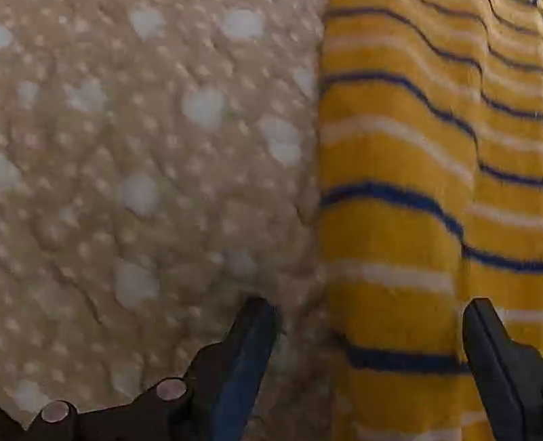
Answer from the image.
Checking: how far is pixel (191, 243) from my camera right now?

11.8 centimetres.

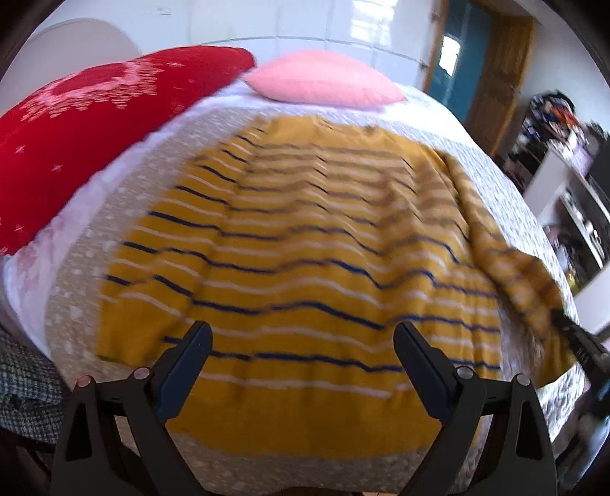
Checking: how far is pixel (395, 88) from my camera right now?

45.9 centimetres.

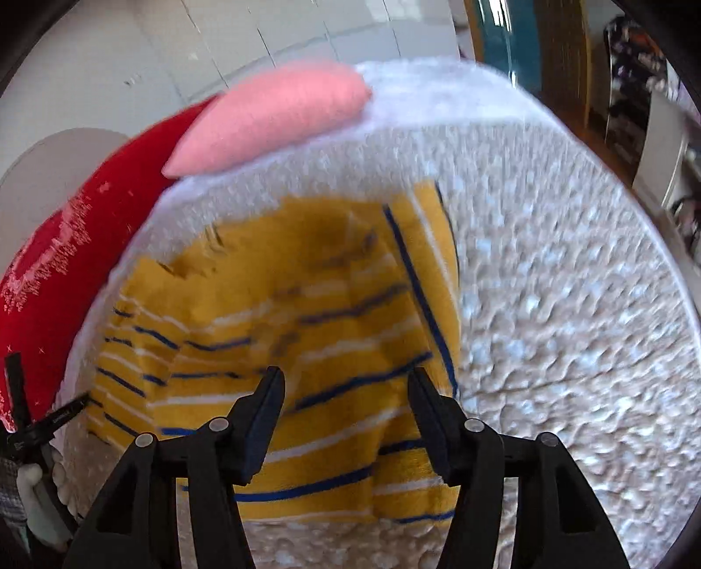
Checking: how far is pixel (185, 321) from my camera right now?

22.8 centimetres.

